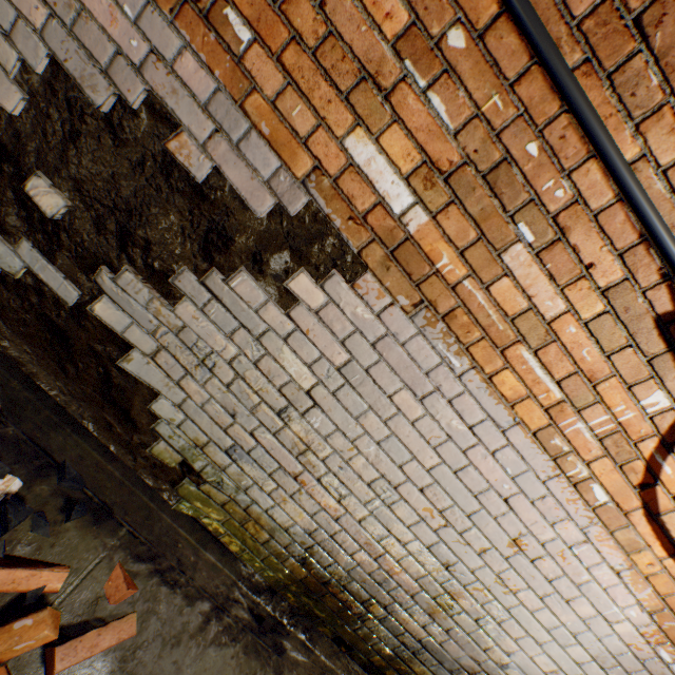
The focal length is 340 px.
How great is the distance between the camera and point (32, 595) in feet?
4.73

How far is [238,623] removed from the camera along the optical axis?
1911 millimetres

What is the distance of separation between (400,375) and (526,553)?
1099 mm

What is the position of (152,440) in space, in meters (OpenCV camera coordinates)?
(-0.93, 0.52, 1.69)

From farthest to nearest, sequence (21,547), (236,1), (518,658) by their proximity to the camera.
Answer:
(518,658), (21,547), (236,1)

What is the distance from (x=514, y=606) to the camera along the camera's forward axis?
1735mm

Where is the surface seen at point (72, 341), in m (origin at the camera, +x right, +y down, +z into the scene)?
(-1.23, 0.02, 1.56)

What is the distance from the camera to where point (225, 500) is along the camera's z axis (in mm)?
1771

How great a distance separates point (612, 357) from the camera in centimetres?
121

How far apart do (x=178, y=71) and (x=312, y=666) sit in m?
2.95

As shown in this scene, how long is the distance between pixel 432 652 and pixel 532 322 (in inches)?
79.0

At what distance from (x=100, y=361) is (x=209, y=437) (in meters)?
0.61

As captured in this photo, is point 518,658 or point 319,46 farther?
point 518,658

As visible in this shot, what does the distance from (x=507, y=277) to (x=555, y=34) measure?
669mm

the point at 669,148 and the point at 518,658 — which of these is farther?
the point at 518,658

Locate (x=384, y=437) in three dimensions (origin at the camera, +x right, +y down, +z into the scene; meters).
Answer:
(0.21, 0.44, 1.50)

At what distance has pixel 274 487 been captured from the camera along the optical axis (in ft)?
5.56

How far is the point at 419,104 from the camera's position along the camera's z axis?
1.05 m

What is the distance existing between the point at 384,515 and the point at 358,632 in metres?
0.92

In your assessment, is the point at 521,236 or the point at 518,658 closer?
the point at 521,236

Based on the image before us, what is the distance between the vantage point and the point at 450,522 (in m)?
1.61

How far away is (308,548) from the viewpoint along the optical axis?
71.0 inches

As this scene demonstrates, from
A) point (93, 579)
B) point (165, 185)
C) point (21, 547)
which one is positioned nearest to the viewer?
point (165, 185)
